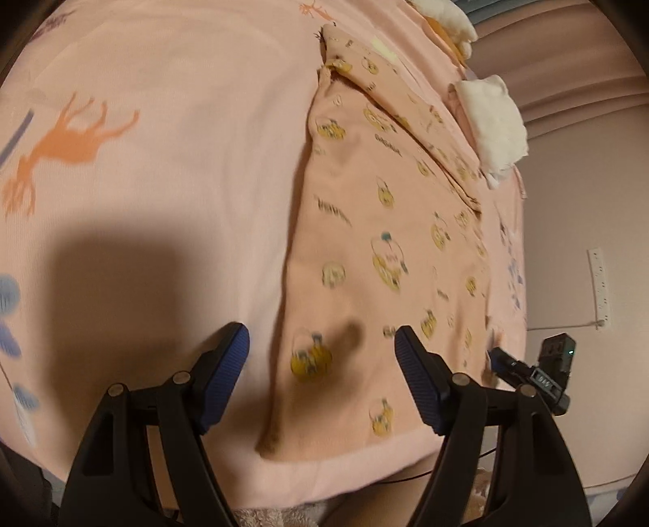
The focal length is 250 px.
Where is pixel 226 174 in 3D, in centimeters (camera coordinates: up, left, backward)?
(5.0, 5.3, -12.1)

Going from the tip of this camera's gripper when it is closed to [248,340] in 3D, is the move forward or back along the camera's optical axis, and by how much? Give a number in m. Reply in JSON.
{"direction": "back", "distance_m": 0.023}

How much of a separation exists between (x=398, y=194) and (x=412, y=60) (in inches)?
18.64

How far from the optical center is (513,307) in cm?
52.3

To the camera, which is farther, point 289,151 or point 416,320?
point 416,320

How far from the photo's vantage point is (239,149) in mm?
129

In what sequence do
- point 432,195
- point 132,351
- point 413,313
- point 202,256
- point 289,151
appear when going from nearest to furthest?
point 132,351
point 202,256
point 289,151
point 413,313
point 432,195

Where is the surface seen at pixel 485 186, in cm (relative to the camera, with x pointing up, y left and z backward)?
(20.3, -40.4, -51.0)

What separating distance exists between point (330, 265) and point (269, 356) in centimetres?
6.3

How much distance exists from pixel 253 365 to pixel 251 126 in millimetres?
139

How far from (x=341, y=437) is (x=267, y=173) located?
0.165m

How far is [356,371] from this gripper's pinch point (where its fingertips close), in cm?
3.7

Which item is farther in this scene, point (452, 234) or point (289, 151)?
point (452, 234)

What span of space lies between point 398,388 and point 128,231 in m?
0.194

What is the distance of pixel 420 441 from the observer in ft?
0.596

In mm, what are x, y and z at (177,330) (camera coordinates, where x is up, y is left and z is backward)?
(-26, 61, -88)

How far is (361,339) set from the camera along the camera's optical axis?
5.88 inches

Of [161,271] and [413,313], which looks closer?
[161,271]

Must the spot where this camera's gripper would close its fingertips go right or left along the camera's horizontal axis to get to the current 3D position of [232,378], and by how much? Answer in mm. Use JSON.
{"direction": "left", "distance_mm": 36}

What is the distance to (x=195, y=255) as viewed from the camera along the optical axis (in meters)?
0.100

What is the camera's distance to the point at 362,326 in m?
0.152

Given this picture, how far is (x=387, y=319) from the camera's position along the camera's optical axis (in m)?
0.169

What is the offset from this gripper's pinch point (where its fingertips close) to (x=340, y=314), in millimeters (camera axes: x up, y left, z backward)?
(7, -9, -13)

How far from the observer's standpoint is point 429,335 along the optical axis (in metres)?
0.204

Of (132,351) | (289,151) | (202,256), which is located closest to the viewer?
(132,351)

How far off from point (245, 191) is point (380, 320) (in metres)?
0.118

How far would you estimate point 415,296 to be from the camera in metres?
0.199
